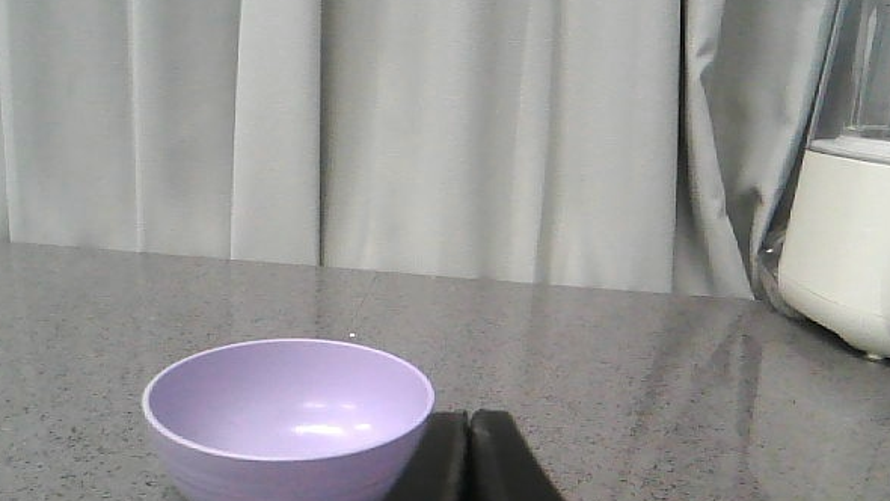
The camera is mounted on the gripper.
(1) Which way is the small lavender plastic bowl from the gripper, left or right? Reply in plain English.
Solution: My answer: left.
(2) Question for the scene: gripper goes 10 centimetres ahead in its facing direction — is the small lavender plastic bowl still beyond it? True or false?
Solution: True
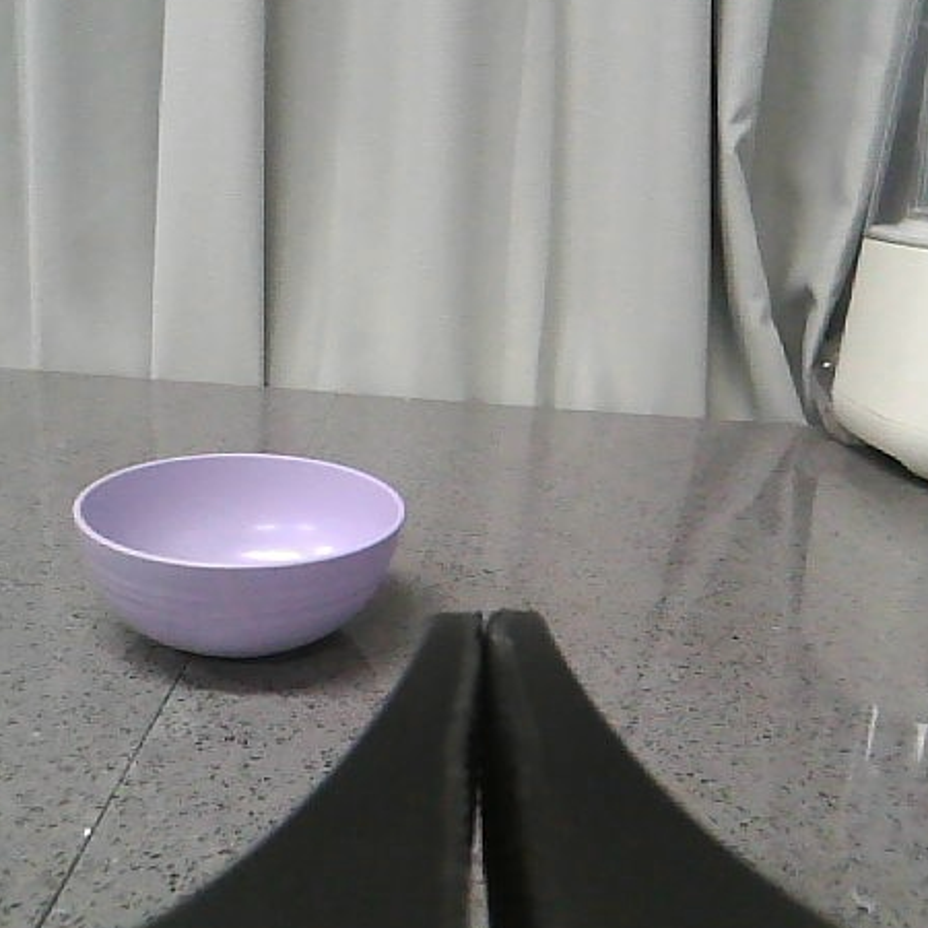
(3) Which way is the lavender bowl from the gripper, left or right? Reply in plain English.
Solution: My answer: left.
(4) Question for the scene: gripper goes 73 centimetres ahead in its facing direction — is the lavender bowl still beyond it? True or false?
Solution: False
